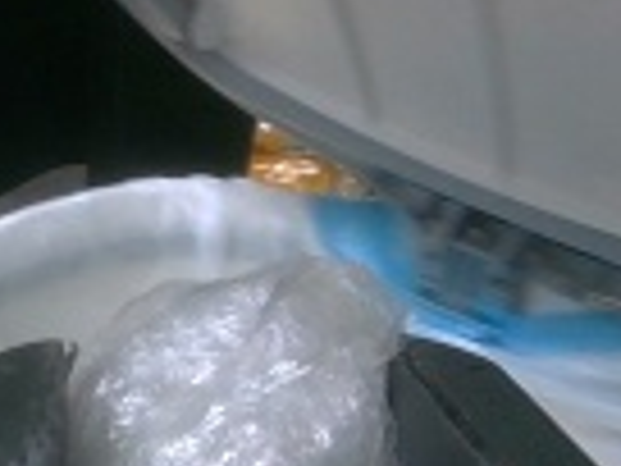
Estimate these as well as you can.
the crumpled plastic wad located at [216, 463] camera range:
9.4 centimetres
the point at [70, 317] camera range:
24.6 centimetres
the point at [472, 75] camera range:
20.0 centimetres
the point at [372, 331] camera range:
11.4 centimetres
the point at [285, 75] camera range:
23.9 centimetres
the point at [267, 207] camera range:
25.5 centimetres
